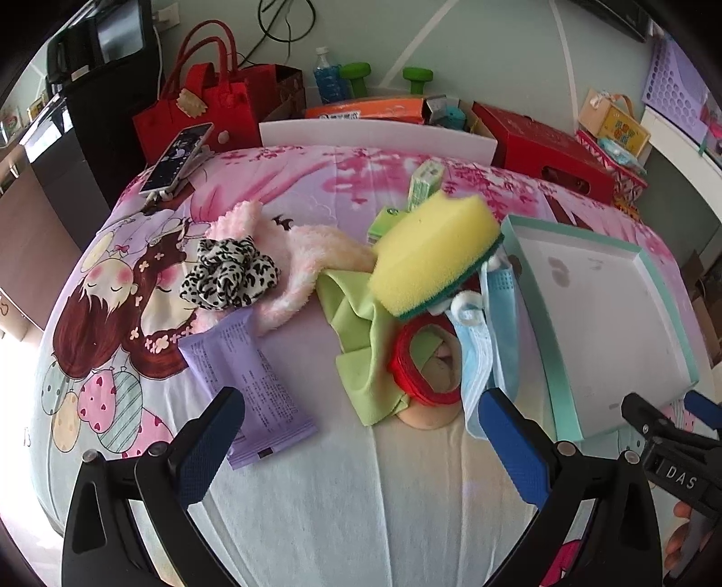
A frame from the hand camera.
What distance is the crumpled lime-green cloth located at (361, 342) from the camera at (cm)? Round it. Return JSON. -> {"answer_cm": 19}
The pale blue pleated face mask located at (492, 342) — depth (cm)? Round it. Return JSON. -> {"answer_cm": 12}
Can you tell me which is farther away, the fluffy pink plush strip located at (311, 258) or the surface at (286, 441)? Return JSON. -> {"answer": "fluffy pink plush strip located at (311, 258)"}
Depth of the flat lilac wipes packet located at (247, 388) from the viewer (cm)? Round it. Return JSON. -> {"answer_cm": 16}
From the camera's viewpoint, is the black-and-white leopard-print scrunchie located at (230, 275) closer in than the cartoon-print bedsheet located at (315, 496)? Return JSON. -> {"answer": false}
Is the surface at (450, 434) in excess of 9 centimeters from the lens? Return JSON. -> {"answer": true}
